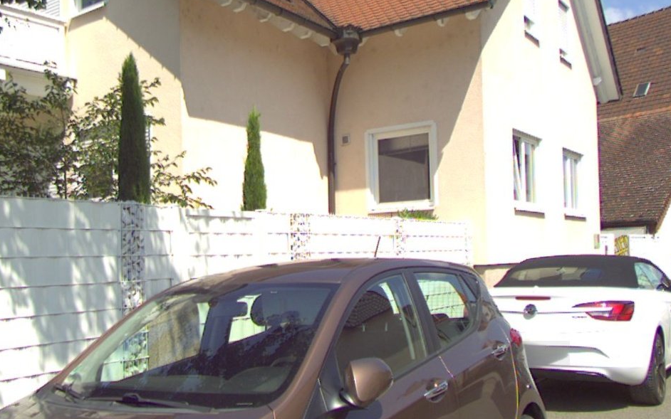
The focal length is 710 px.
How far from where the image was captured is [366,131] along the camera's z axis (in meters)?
12.9

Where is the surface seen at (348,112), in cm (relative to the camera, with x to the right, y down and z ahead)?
(18, -168, 1306)

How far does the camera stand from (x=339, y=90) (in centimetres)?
1320

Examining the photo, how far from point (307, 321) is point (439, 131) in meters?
7.88

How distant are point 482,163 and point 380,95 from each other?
2.15 m

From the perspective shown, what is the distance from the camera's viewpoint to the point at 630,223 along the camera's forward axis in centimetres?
2220

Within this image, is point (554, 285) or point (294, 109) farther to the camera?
point (294, 109)

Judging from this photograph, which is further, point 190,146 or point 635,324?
point 190,146

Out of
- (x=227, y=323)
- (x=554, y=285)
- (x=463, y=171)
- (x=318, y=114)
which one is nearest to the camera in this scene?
(x=227, y=323)

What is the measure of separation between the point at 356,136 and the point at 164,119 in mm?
4085

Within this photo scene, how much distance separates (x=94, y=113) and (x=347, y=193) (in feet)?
20.7

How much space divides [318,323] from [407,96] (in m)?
8.32

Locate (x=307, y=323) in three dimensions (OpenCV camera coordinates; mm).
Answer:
(-196, 743, 4832)

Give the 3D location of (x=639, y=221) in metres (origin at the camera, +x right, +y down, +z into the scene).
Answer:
(8.35, 0.37, 22.08)

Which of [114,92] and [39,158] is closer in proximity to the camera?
[39,158]

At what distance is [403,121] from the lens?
12.5 metres

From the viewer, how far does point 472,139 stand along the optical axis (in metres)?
11.9

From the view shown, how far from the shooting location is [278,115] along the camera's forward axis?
11.9m

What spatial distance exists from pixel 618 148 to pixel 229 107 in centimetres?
1930

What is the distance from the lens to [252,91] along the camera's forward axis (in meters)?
11.3

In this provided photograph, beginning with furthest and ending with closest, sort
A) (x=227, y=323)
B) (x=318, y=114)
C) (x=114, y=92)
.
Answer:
(x=318, y=114)
(x=114, y=92)
(x=227, y=323)

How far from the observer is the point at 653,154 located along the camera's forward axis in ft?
82.8

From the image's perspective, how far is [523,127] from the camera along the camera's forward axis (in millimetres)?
13442
